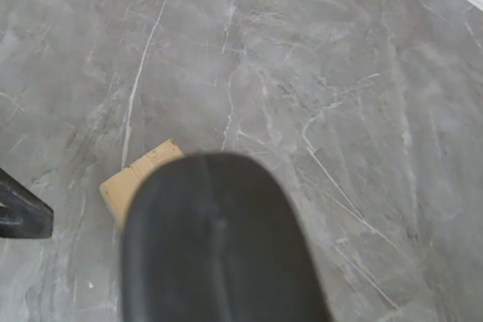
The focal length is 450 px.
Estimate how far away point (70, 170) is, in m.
0.458
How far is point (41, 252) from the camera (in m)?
0.411
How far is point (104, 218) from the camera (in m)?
0.427
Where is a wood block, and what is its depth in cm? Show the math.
Location: (113, 185)
Opposite edges: (108, 209), (168, 140)
Size in the image = √((168 - 108)² + (209 - 140)²) = 91 px
True size ≈ 7.9 cm
Depth = focal length · true size / size in the image = 450 · 7.9 / 91 = 39.1 cm
